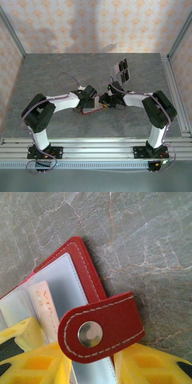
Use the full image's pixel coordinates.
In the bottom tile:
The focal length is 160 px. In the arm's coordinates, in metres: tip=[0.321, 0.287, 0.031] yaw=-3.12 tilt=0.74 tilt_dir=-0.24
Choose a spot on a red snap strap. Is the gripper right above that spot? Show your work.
Red snap strap: at (114, 320)
Spot straight below the gripper: (104, 336)
Offset right in the image ≈ 0.020 m
Offset up in the image ≈ 0.026 m
Image right, in the arm's axes = (cos(yaw), sin(yaw)) = (cos(-3.12), sin(-3.12)) = (-1.000, -0.022)
Image up, in the arm's axes = (-sin(yaw), cos(yaw)) = (0.022, -1.000)
Move = offset right × image right + offset up × image up = 0.020 × (-1.000, -0.022) + 0.026 × (0.022, -1.000) = (-0.019, -0.026) m
Goal = tip + move = (0.321, 0.287) + (-0.019, -0.026) = (0.302, 0.261) m
Distance to move = √((-0.019)² + (-0.026)²) = 0.032 m
Lined up (within 0.02 m)? 0.032 ≥ 0.02, so no
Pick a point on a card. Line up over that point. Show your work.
Card: at (44, 305)
Spot straight below the gripper: (104, 336)
Offset right in the image ≈ -0.051 m
Offset up in the image ≈ 0.011 m
Image right, in the arm's axes = (cos(yaw), sin(yaw)) = (cos(-3.12), sin(-3.12)) = (-1.000, -0.022)
Image up, in the arm's axes = (-sin(yaw), cos(yaw)) = (0.022, -1.000)
Move = offset right × image right + offset up × image up = -0.051 × (-1.000, -0.022) + 0.011 × (0.022, -1.000) = (0.051, -0.010) m
Goal = tip + move = (0.321, 0.287) + (0.051, -0.010) = (0.372, 0.277) m
Distance to move = √(0.051² + (-0.010)²) = 0.052 m
Lined up already (within 0.02 m)? 0.052 ≥ 0.02, so no
